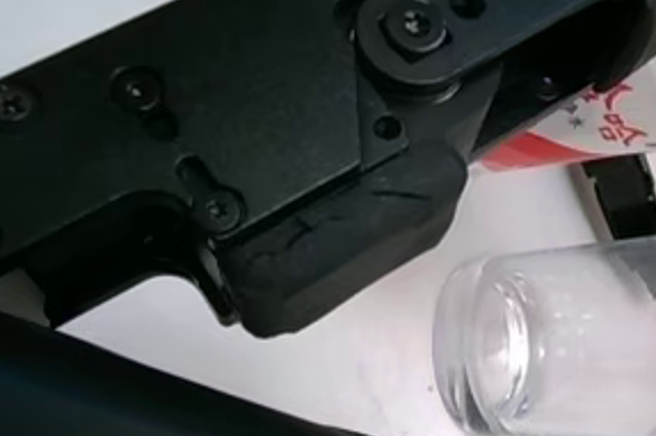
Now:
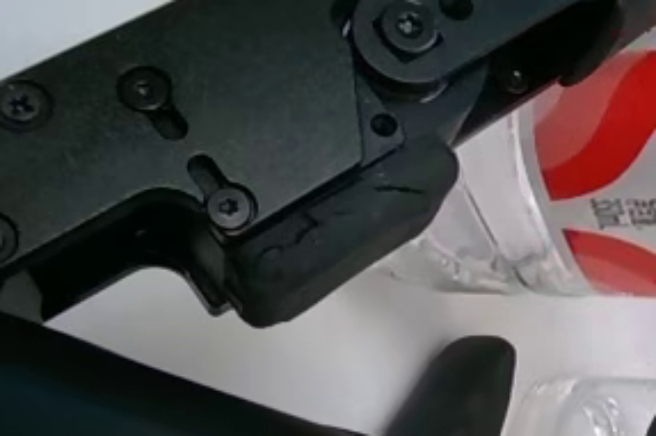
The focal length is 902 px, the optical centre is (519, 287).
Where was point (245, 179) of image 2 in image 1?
moved
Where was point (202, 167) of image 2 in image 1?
on the gripper
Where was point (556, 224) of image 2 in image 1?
hidden
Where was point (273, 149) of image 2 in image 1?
moved
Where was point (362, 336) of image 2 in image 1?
hidden
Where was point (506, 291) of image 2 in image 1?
hidden
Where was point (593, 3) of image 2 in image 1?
on the gripper
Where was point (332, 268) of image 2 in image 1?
on the gripper
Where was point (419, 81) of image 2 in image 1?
on the gripper
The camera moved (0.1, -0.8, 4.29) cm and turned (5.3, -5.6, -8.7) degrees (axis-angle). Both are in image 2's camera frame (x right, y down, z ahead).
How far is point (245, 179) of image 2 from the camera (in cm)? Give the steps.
Match in image 1: it moved, so can't triangulate
Estimated depth ≈ 7.5 cm
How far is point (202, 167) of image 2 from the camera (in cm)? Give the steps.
Match in image 1: it moves with the camera, so can't triangulate
Estimated depth ≈ 7.5 cm
